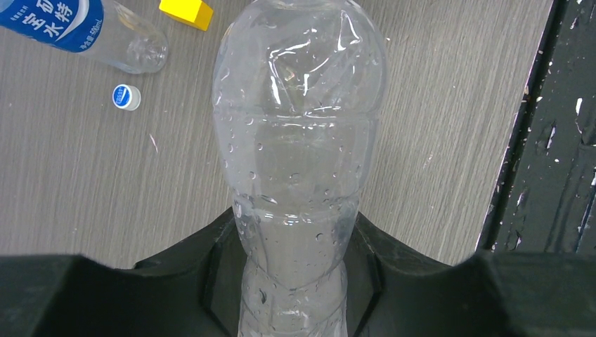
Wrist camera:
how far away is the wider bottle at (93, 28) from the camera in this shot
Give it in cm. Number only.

26.3

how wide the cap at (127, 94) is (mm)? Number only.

34

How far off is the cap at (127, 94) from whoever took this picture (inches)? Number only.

14.3

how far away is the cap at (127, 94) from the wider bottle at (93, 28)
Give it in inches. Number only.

4.3

